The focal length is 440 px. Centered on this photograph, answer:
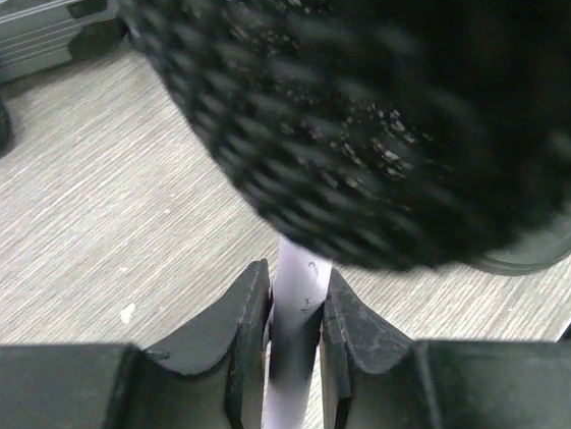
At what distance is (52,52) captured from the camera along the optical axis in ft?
1.000

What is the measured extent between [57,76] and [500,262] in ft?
1.092

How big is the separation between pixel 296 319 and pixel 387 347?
39 mm

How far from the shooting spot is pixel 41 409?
3.1cm

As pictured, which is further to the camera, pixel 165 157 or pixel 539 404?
pixel 165 157

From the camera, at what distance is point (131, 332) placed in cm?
25.3

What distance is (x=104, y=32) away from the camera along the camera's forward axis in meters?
0.310

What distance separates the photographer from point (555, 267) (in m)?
0.271

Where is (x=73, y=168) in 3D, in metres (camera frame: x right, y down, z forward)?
(-0.141, -0.030, 0.298)

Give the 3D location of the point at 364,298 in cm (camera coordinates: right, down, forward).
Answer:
(4.8, 5.0, 26.2)

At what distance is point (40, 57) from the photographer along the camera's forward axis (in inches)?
11.95

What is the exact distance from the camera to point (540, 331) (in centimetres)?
25.4

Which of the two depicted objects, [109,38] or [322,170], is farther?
[109,38]

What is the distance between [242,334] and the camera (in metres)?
0.087

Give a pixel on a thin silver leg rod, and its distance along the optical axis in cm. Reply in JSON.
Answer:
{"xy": [290, 386], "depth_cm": 12.1}

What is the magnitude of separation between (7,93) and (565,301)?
40.2 cm

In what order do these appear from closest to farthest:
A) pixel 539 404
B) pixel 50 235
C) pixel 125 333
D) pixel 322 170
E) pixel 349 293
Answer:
pixel 539 404 < pixel 322 170 < pixel 349 293 < pixel 125 333 < pixel 50 235
